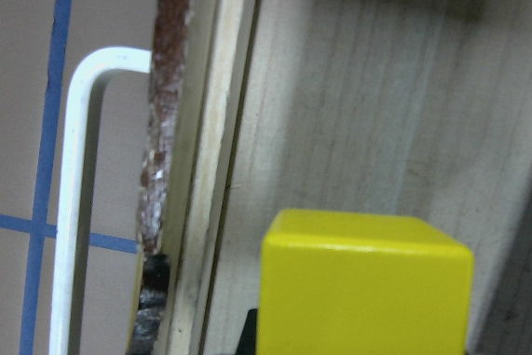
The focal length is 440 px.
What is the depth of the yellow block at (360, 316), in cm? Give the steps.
Actual size ≈ 5.3 cm
Edge pixels: (259, 311), (465, 323)
Apparent size = √((465 − 259)² + (323 − 311)²) = 206 px
Depth = focal length × actual size ÷ apparent size = 440 × 5.3 ÷ 206 = 11.3 cm
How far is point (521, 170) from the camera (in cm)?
19.1
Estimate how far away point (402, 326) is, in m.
0.113
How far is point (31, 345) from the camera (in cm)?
33.4
